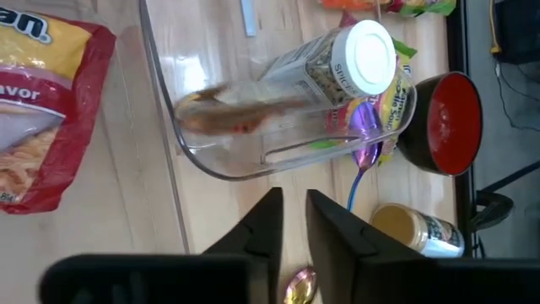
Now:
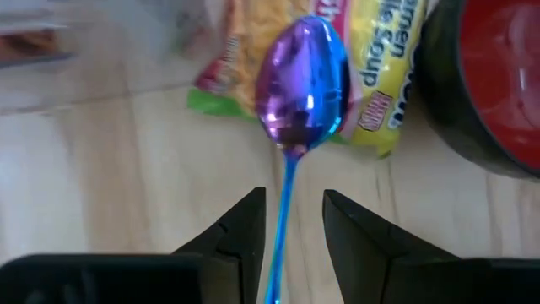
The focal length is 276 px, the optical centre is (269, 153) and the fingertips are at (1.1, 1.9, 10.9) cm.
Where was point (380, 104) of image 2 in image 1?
[390, 143]
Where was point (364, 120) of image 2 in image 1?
[384, 150]
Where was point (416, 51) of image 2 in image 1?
[403, 118]
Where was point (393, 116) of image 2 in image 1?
[393, 148]
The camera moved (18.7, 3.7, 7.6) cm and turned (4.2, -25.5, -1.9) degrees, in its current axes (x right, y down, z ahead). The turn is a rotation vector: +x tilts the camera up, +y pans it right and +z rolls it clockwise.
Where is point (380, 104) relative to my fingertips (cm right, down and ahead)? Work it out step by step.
In image 1: (390, 143)
Lens distortion: small
With the camera's turn undone = (390, 143) rotated by (-4.2, 25.5, 1.9) degrees = (589, 172)
Disparity in x = 589 − 380 = 209 px
Pixels from centre = 589 − 269 = 320 px
Depth = (focal length × move right − pixels from centre × move ahead) ÷ disparity = (276 × 18.7 − 320 × 7.6) ÷ 209 = (5161.2 − 2432) ÷ 209 = 2729.2 ÷ 209 = 13.1 cm
Right of the camera = (x − centre x) × depth ÷ focal length = (380 − 269) × 13.1 ÷ 276 = 5.3 cm
Down from the camera = (y − centre y) × depth ÷ focal length = (104 − 153) × 13.1 ÷ 276 = -2.3 cm
Offset = (right, down, depth) − fingertips = (5.3, -2.3, 13.1) − (1.1, 1.9, 10.9) = (4.2, -4.2, 2.2) cm
Is that point where the fingertips would close? no
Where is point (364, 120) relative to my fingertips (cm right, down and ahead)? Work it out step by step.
In image 1: (384, 150)
Lens distortion: small
With the camera's turn undone = (384, 150) rotated by (-4.2, 25.5, 1.9) degrees = (577, 181)
Disparity in x = 577 − 364 = 213 px
Pixels from centre = 577 − 269 = 308 px
Depth = (focal length × move right − pixels from centre × move ahead) ÷ disparity = (276 × 18.7 − 308 × 7.6) ÷ 213 = (5161.2 − 2340.8) ÷ 213 = 2820.4 ÷ 213 = 13.2 cm
Right of the camera = (x − centre x) × depth ÷ focal length = (364 − 269) × 13.2 ÷ 276 = 4.5 cm
Down from the camera = (y − centre y) × depth ÷ focal length = (120 − 153) × 13.2 ÷ 276 = -1.6 cm
Offset = (right, down, depth) − fingertips = (4.5, -1.6, 13.2) − (1.1, 1.9, 10.9) = (3.4, -3.5, 2.3) cm
Is that point where the fingertips would close? no
